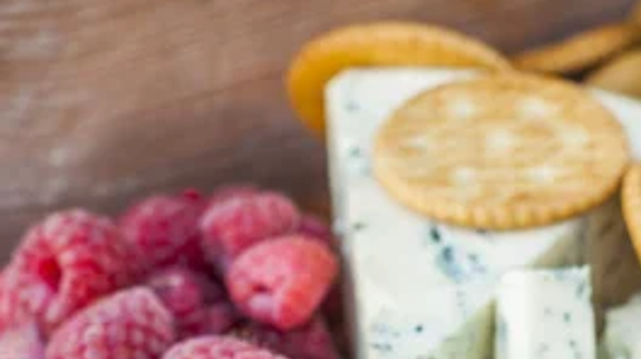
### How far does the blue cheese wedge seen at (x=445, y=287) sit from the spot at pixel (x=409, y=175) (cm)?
~2.9 cm

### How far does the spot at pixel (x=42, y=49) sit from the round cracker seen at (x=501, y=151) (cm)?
~10.1 cm

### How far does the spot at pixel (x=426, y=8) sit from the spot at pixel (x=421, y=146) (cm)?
~8.7 cm

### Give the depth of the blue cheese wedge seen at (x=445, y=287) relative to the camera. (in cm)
~52.3 cm

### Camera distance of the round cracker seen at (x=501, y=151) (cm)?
~55.5 cm

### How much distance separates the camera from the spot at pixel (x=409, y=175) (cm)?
~54.1 cm

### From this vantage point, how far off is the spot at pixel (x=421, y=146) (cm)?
~55.3 cm

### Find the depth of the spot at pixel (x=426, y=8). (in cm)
~63.1 cm

